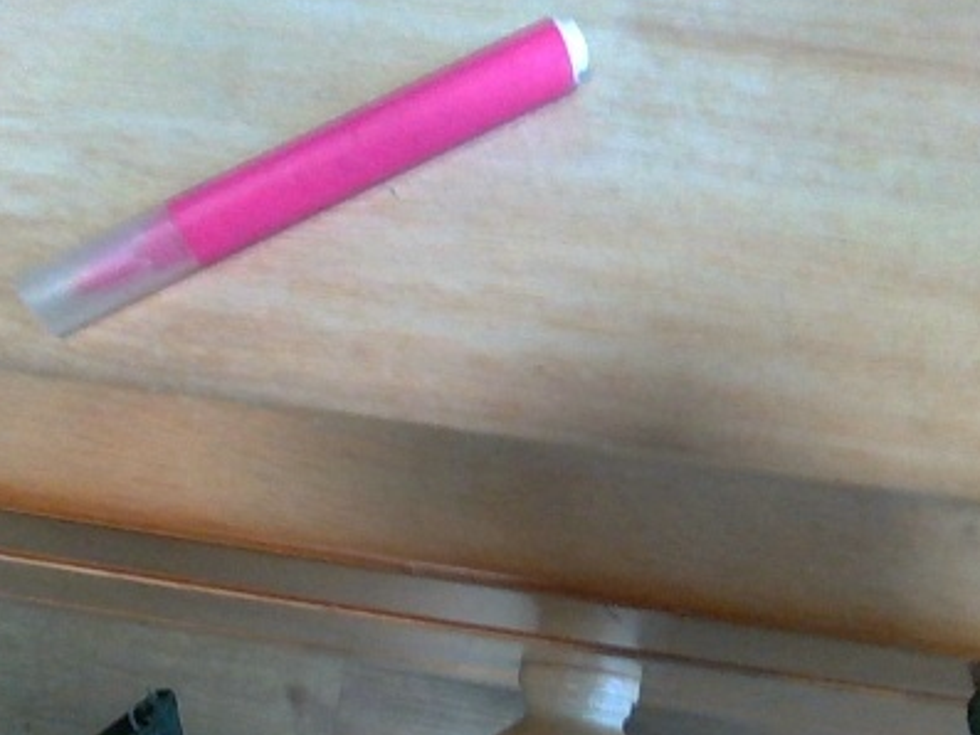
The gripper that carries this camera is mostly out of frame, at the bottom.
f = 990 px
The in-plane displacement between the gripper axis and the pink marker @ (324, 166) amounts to 4.2 centimetres to the left and 2.6 centimetres up.
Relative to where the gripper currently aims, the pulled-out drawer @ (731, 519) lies 1.4 centimetres to the right and 2.5 centimetres up.
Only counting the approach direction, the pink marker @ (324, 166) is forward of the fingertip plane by 13.5 centimetres.
